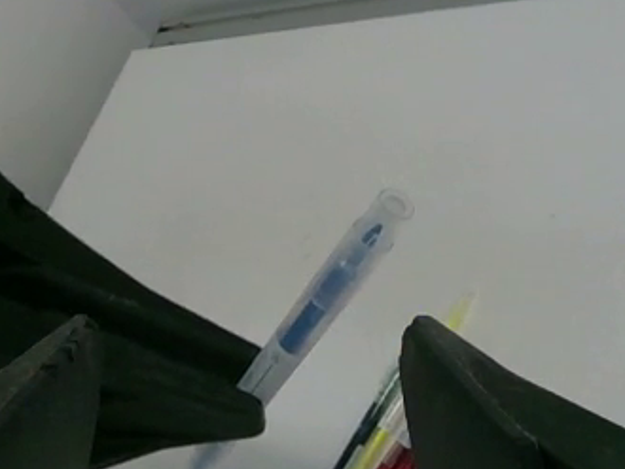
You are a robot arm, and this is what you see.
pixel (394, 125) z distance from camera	57.3 cm
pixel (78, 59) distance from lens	88.6 cm
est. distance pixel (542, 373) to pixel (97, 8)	71.6 cm
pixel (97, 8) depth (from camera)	90.1 cm
